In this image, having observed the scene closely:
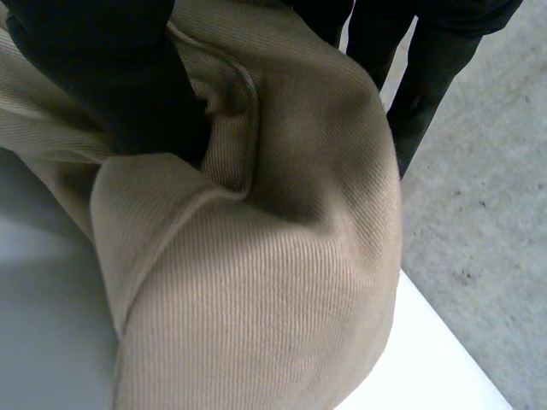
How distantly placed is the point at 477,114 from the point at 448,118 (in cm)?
4.3

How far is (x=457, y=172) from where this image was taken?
56.0 cm

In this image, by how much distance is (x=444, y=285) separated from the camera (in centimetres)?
55.5

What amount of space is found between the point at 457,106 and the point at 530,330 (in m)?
0.367

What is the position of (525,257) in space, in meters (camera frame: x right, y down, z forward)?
(0.385, 0.084, 0.505)

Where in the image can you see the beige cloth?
[282,283]

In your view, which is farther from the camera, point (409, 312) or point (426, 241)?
point (426, 241)

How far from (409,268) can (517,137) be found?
10.57 inches

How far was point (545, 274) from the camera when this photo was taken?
492mm

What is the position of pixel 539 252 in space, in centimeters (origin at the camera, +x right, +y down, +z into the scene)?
(40.1, 7.5, 49.7)

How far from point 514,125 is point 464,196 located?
0.131 m

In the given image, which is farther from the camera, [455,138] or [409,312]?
[455,138]

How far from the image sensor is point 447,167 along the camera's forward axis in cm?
56.8

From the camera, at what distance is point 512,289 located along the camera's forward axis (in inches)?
20.04

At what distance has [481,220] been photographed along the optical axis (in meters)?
0.537

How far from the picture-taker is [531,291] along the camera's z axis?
49.8 cm

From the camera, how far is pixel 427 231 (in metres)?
0.574

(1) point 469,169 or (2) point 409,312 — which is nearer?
(2) point 409,312
